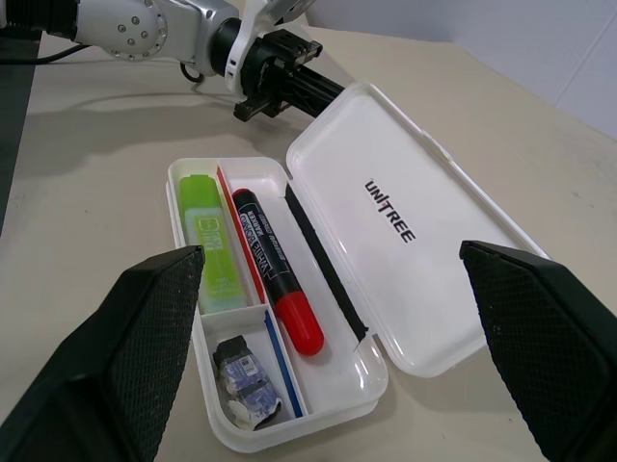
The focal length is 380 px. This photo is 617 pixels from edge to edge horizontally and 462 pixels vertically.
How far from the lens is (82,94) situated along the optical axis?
34.8 cm

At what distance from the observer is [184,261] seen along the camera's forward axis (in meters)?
0.09

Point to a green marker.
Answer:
[206,243]

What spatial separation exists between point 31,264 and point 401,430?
8.49 inches

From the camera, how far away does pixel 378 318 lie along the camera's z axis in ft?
0.68

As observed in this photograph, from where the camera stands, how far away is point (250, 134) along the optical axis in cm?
36.1

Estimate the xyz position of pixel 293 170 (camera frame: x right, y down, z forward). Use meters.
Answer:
(-0.007, -0.046, 0.290)

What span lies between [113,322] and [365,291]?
17.4 cm

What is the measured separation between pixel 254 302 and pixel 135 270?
0.479ft

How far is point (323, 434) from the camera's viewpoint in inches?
7.12

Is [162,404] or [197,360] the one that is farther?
[197,360]

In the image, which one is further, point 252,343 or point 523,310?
point 252,343

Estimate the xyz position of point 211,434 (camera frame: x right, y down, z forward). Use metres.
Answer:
(-0.041, 0.093, 0.170)

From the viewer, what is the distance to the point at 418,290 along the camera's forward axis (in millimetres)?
201

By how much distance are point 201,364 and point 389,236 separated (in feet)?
0.41

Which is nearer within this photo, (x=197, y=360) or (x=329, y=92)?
(x=197, y=360)

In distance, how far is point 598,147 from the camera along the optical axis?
0.57 meters

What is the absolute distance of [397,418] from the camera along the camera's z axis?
0.19 m
